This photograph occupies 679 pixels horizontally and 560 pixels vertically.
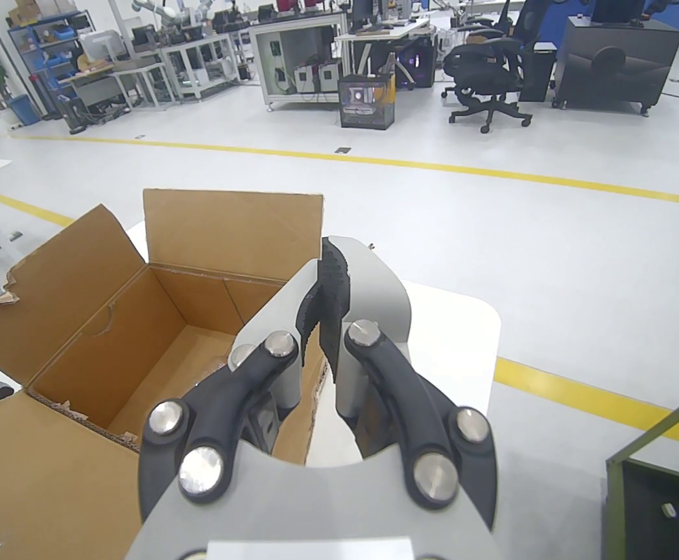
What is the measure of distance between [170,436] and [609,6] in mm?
4162

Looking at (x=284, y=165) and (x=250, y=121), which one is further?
(x=250, y=121)

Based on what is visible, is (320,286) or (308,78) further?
(308,78)

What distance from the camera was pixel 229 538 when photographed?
0.168 ft

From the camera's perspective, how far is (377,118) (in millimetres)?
2712

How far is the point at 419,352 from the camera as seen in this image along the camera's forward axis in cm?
50.7

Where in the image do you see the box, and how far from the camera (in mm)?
(115, 333), 453 mm

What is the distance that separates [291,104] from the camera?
11.783 feet

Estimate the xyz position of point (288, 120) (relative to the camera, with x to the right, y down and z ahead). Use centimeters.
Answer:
(-56.2, -169.0, 317.7)

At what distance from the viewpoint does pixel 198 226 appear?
0.442 metres

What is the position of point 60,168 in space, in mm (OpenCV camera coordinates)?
(-2904, -1152, 2904)

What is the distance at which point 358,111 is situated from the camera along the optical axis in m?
2.741

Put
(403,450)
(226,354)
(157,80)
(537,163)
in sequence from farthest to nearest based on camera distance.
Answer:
(157,80) > (537,163) > (226,354) > (403,450)

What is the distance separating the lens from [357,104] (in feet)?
8.892

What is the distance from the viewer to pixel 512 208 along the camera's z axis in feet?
5.775

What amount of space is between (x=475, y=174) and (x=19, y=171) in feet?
14.920

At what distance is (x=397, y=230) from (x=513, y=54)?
1.999 m

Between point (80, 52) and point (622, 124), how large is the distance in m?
6.623
